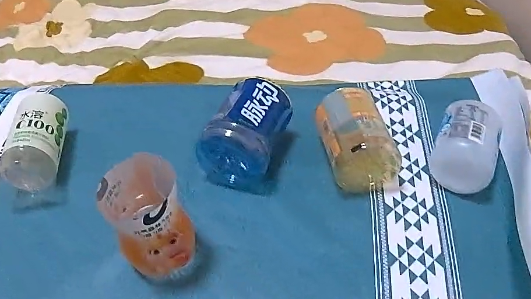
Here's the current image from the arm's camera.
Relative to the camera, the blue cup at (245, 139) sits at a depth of 13.8 in.
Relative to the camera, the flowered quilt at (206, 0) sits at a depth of 38.1 in.
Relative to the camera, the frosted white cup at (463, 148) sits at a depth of 13.8 in.
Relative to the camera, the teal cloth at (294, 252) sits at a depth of 13.7 in.
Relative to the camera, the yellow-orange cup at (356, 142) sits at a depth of 13.8 in.
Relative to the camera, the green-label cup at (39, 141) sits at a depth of 13.9 in.
